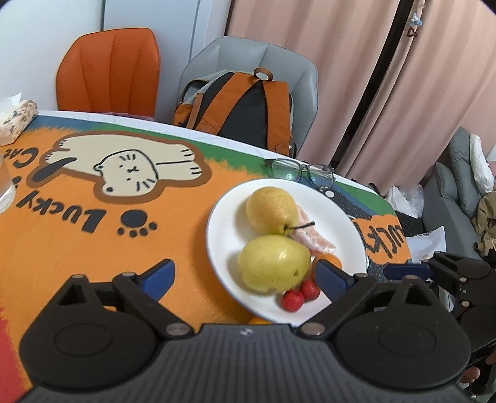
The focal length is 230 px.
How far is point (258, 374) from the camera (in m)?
0.040
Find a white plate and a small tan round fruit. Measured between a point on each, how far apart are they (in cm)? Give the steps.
White plate: pixel (229, 231), depth ≈ 27.6 cm
Small tan round fruit: pixel (271, 207), depth ≈ 25.1 cm
Offset in the image plane ≈ 5.5 cm
Depth offset = 27.6 − 25.1 = 2.5 cm
Distance = √(offset in the image plane² + depth offset²) = √(5.5² + 2.5²) = 6.0 cm
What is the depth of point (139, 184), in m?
0.319
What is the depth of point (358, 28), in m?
0.915
